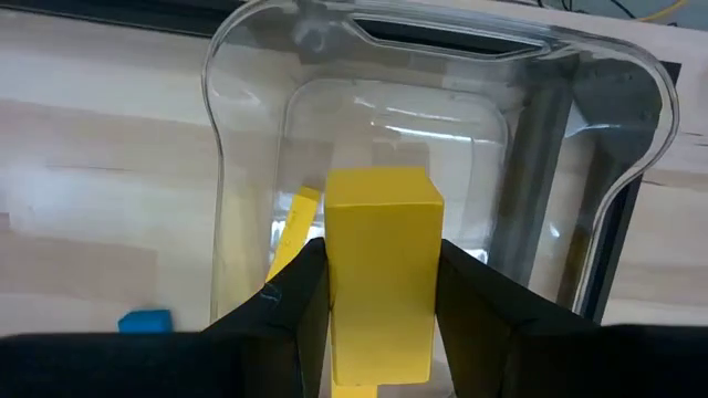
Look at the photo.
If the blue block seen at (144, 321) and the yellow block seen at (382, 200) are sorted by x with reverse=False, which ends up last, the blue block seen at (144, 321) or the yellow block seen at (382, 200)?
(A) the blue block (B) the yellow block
B
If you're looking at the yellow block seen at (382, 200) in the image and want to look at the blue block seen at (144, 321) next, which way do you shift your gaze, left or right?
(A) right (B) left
B
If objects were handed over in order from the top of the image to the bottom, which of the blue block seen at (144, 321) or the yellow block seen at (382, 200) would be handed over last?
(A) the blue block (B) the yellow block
A
